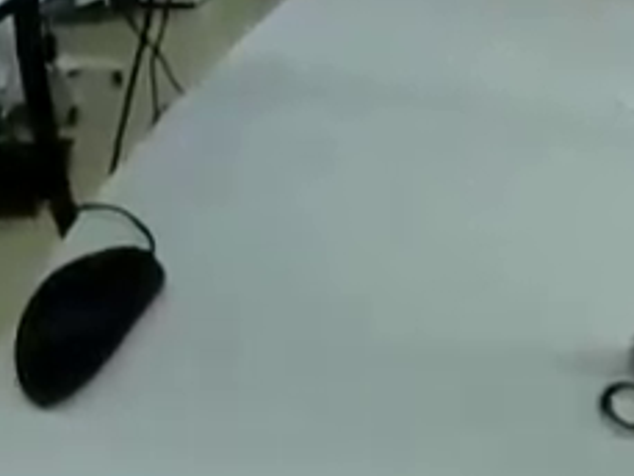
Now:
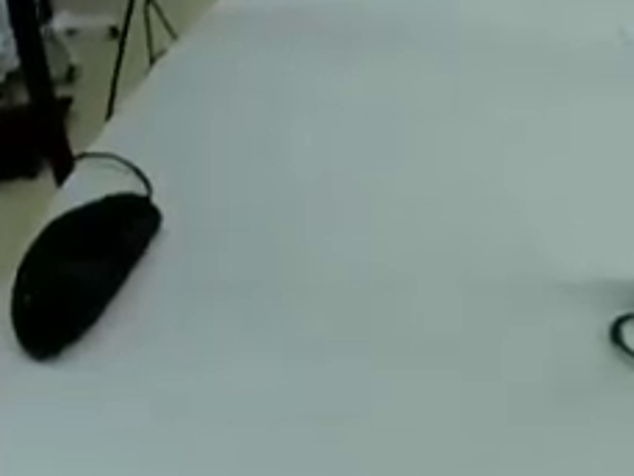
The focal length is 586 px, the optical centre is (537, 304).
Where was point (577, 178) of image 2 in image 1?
[569, 247]
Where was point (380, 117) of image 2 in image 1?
[379, 183]
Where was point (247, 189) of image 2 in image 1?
[248, 250]
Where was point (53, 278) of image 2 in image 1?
[57, 326]
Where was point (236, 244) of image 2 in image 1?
[237, 304]
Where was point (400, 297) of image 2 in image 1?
[396, 362]
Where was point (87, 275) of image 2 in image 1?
[91, 326]
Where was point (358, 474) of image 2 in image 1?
out of view
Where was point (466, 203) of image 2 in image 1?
[461, 271]
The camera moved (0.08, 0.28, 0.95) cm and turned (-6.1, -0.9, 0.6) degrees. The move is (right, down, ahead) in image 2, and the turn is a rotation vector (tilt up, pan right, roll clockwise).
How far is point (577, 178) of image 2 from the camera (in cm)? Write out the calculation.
Match in image 1: (569, 247)
Lens distortion: small
Without the rotation = (569, 247) rotated by (6.1, 0.9, -0.6) degrees = (578, 183)
Disparity in y = 183 - 178 = 5 px, too small to triangulate
Depth by eye ~ 40.1 cm
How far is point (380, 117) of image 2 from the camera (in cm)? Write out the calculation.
Match in image 1: (379, 183)
Lens distortion: too large to triangulate
Depth by eye ~ 40.0 cm
